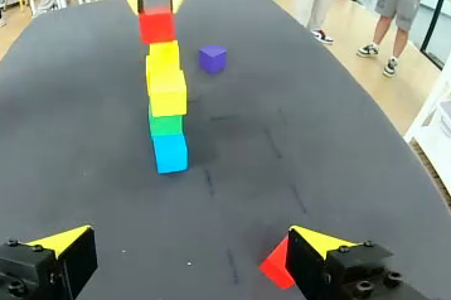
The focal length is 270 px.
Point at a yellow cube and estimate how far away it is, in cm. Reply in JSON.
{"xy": [169, 88], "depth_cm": 21.8}
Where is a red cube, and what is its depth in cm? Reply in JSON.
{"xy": [158, 29], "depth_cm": 23.4}
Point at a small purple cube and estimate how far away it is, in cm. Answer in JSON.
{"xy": [211, 54], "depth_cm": 37.6}
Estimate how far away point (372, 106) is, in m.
0.35
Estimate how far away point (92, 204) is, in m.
0.24
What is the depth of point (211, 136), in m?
0.30
